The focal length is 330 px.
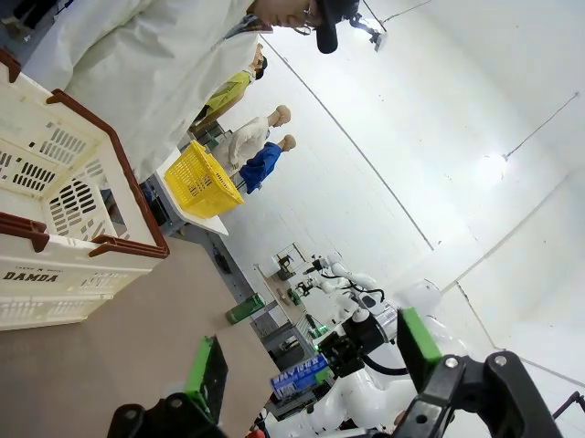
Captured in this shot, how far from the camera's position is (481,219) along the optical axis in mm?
3984

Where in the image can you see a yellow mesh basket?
[202, 179]

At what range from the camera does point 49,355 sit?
33.8 centimetres

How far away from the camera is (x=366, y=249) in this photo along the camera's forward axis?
4.40 meters

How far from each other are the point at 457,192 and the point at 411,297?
3.91m

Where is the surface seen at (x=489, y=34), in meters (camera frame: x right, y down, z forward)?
(2.859, -2.789, 3.662)

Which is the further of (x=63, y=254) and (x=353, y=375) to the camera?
(x=353, y=375)

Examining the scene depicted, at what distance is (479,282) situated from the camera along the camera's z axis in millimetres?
3973

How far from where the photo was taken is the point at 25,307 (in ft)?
0.94

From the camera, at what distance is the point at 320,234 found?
454.6 centimetres

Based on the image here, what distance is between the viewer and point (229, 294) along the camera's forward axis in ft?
3.99

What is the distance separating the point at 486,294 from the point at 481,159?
1.85m

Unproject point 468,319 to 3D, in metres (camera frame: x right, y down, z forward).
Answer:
(2.374, 1.290, 3.952)

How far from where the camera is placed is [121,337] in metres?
0.52

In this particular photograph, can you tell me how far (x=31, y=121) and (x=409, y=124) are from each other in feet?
14.80

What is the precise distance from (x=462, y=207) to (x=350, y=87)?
2.29m

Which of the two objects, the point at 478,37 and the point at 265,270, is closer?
the point at 265,270

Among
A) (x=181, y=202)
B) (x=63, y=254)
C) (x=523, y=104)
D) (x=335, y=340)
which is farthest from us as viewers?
(x=523, y=104)
